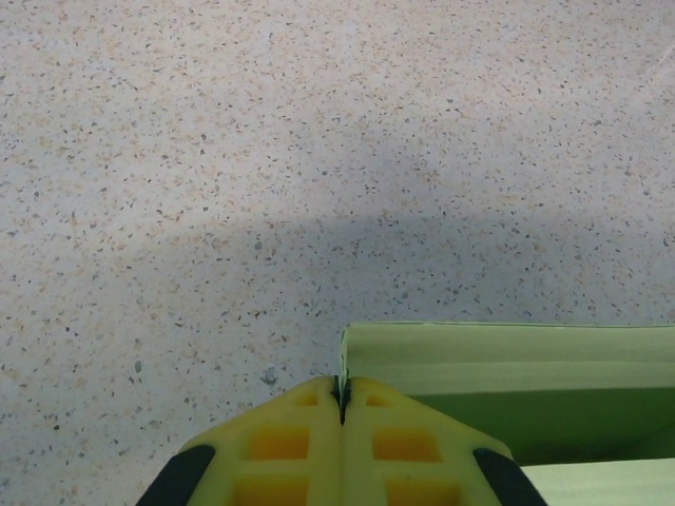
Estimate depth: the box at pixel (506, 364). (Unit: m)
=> 0.125
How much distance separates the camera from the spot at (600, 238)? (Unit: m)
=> 0.253
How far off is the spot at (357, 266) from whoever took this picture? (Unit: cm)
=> 23.1
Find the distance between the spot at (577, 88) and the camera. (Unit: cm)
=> 30.7
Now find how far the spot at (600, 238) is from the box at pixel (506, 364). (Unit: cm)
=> 17.5
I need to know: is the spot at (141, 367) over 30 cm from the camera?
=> No
